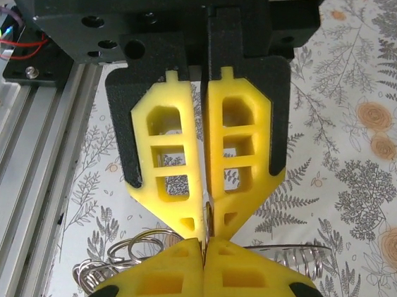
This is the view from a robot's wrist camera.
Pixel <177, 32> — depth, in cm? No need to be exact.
9 centimeters
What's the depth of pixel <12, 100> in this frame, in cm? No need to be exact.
30 centimeters
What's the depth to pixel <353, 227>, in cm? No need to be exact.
25 centimeters
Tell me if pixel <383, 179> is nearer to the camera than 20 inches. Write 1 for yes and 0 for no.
1
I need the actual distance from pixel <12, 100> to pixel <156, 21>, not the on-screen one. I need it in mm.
293 millimeters
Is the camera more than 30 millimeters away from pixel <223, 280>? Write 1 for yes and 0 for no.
1
